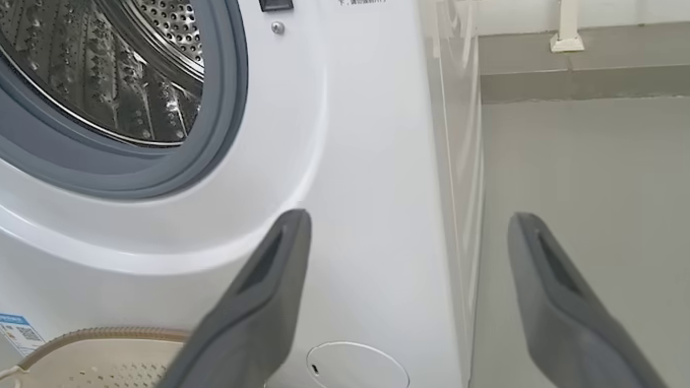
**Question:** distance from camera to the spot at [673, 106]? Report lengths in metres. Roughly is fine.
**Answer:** That's 0.91 metres.

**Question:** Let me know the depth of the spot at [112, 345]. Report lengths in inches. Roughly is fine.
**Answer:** It's about 22 inches away.

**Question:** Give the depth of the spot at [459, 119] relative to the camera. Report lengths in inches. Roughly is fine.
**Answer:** I'd estimate 17 inches.

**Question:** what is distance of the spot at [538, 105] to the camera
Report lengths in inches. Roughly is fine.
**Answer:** It's roughly 40 inches from the lens.

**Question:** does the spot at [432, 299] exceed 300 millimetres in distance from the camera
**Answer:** Yes

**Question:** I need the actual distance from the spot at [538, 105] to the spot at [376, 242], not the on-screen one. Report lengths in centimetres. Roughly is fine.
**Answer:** ~76 centimetres

